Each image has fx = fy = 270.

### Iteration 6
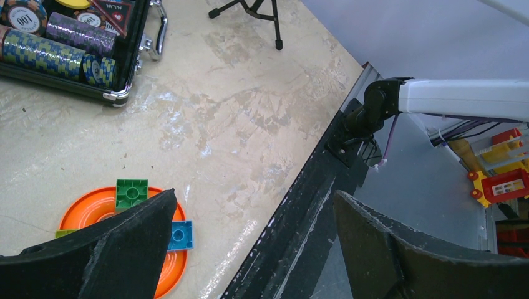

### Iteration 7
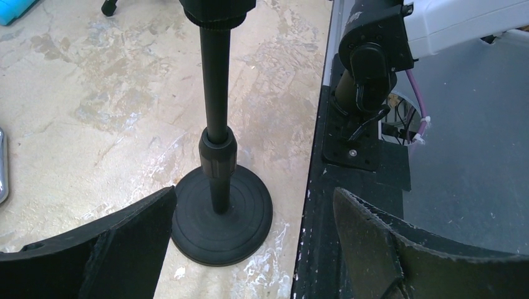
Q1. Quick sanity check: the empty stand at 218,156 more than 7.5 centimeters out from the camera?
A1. Yes

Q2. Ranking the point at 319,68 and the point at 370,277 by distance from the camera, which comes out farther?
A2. The point at 319,68

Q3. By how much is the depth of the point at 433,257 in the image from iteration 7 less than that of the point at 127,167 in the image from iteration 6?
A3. 27.1 centimeters

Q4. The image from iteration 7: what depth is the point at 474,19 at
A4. 22.2 centimeters

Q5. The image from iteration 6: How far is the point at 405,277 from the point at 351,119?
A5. 52.4 centimeters

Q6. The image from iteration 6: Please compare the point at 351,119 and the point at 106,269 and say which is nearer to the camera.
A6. The point at 106,269

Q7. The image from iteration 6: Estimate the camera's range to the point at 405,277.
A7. 7.2 centimeters

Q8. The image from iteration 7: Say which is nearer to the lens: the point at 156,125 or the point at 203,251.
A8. The point at 203,251

